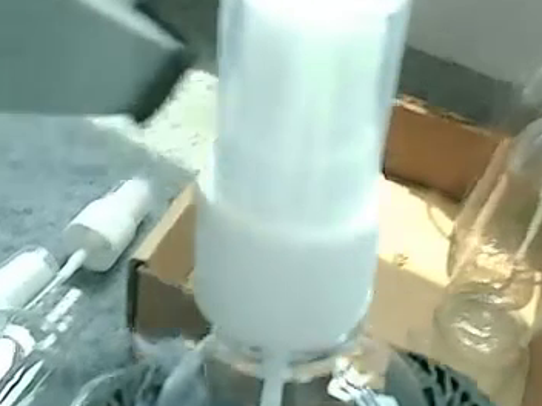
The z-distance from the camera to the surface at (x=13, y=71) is 5 inches.
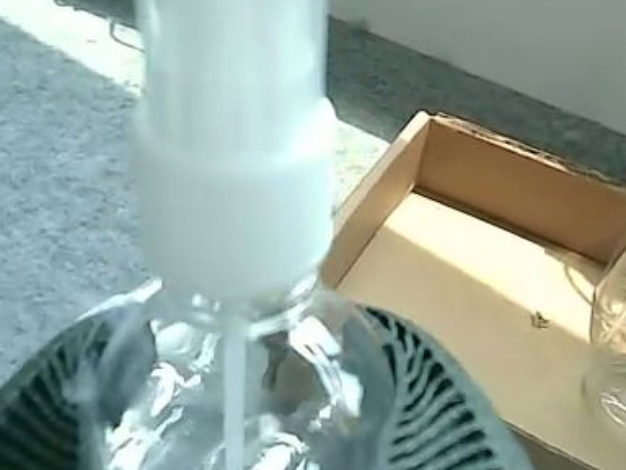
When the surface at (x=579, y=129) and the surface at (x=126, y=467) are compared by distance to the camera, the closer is the surface at (x=126, y=467).
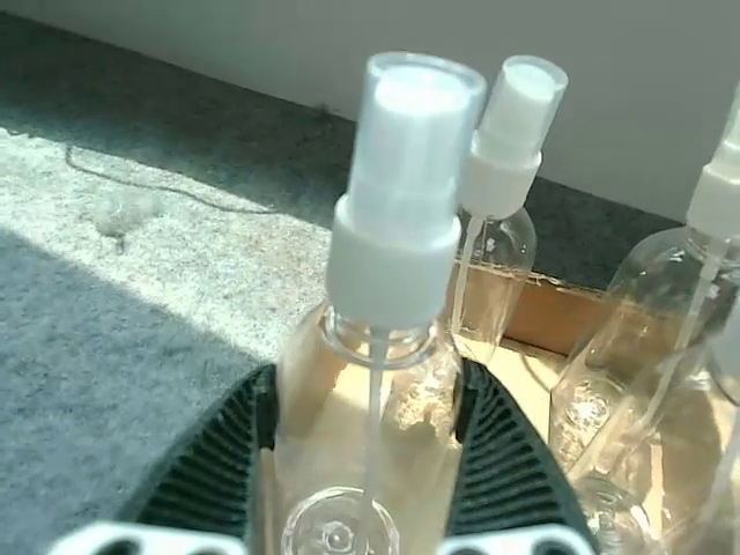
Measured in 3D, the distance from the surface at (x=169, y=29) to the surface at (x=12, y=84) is 5 inches.
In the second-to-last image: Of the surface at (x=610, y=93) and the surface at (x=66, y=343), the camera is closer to the surface at (x=66, y=343).
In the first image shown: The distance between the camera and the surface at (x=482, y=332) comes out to 11 inches.
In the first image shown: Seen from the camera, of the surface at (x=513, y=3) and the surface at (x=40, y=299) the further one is the surface at (x=513, y=3).
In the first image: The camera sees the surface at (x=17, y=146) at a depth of 13 inches.
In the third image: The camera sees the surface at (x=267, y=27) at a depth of 14 inches.
